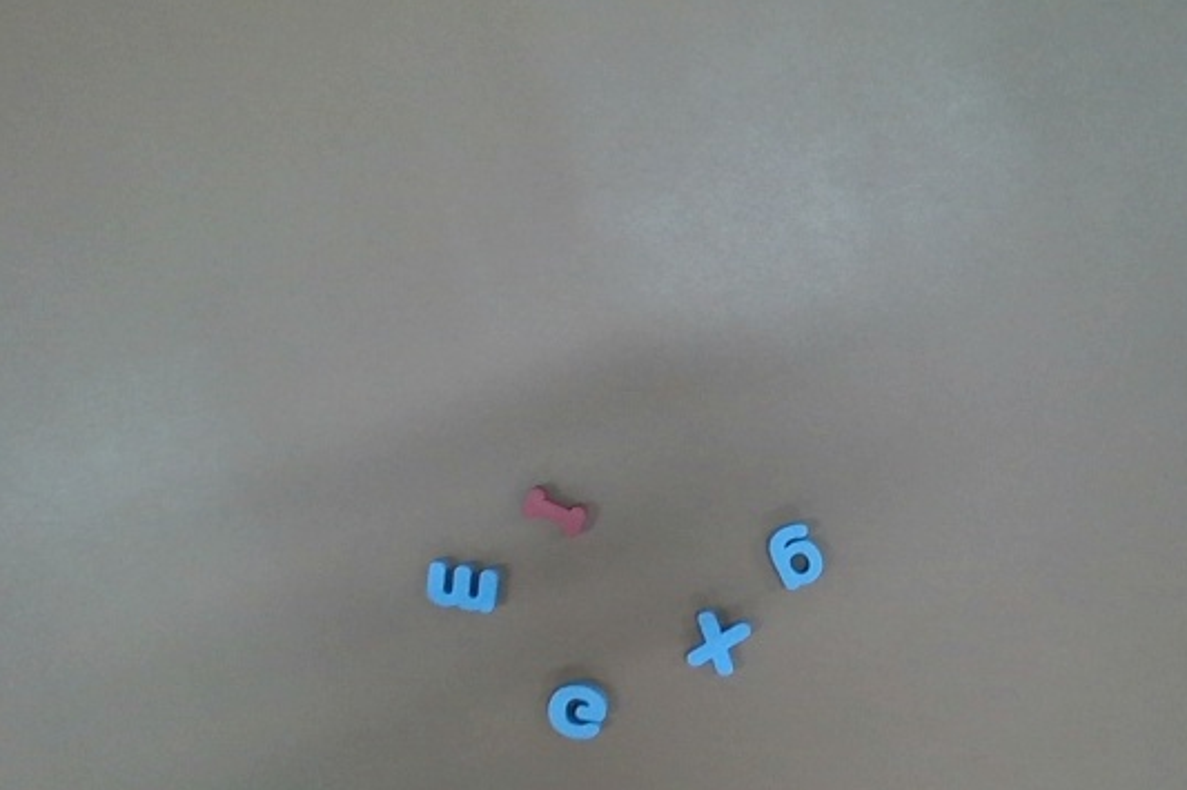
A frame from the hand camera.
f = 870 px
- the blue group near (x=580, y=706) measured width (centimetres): 3
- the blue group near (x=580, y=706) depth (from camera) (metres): 0.47
